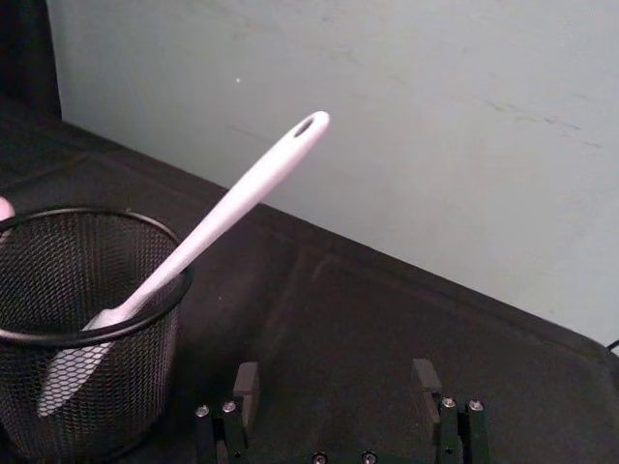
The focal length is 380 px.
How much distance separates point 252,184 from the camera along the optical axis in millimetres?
145

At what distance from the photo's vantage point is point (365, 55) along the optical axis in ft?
2.00

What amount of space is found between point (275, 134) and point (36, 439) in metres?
0.63

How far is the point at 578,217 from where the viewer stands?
62.7 cm

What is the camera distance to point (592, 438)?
0.940 feet

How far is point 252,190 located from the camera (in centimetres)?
14.5

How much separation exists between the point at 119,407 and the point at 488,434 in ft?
0.80

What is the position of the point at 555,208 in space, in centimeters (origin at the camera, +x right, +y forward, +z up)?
(41.3, 63.1, 4.1)

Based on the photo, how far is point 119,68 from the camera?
75.9 cm

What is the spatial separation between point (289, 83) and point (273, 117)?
70mm

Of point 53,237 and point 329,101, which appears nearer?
point 53,237

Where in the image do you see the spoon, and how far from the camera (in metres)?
[223,213], 0.147 metres

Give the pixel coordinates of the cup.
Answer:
[86,328]

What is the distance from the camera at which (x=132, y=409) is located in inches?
6.87

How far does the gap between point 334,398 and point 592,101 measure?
1.882 feet

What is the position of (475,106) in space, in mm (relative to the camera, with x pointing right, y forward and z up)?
(262, 597, 199)

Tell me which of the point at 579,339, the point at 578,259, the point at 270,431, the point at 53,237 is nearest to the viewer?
the point at 53,237

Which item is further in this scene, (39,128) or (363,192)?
(363,192)

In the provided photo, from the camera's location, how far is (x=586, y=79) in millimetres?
537
